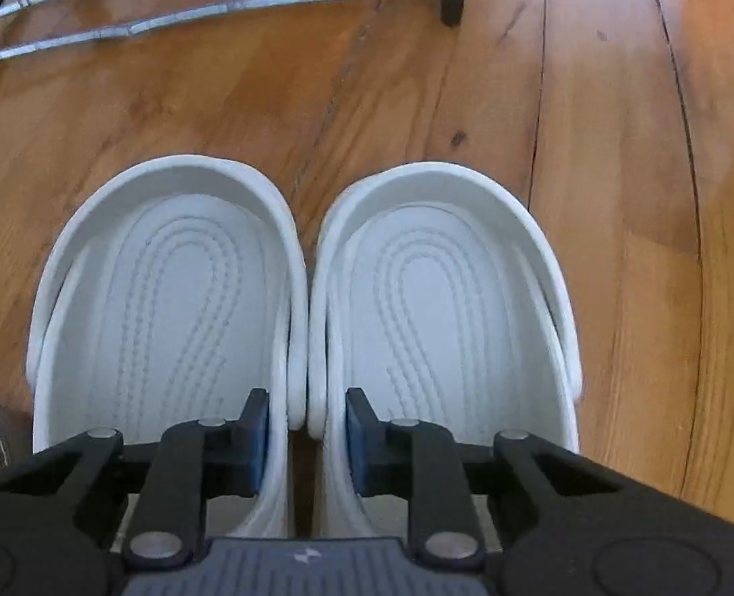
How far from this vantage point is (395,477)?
9.5 cm

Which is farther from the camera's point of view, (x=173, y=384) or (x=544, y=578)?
(x=173, y=384)

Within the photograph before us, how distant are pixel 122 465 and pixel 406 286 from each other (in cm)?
12.2

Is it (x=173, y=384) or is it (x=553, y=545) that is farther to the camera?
(x=173, y=384)

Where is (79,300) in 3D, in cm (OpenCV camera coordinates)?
(-9.6, 0.1, 15.1)

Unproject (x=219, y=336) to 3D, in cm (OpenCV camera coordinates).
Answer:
(-5.0, 1.3, 16.6)

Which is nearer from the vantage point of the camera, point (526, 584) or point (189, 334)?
point (526, 584)

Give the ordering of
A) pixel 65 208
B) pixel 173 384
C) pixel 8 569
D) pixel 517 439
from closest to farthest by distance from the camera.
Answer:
1. pixel 8 569
2. pixel 517 439
3. pixel 173 384
4. pixel 65 208

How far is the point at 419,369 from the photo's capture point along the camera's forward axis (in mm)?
172

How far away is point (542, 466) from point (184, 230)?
14.1 cm

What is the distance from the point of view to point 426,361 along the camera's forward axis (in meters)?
0.173

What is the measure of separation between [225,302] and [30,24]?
0.393m

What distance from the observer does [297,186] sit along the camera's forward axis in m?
0.282

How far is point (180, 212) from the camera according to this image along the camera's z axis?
0.170 m

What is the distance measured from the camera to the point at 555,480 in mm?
80

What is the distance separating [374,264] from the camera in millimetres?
178

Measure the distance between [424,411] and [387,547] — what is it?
0.354 ft

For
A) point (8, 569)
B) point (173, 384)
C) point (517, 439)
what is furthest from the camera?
point (173, 384)

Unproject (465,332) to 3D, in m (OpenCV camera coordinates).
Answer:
(0.035, 0.012, 0.177)

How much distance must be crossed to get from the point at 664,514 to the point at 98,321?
170mm

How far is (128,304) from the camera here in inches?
6.42

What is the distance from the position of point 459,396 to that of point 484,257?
0.168 feet

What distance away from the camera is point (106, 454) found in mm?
75
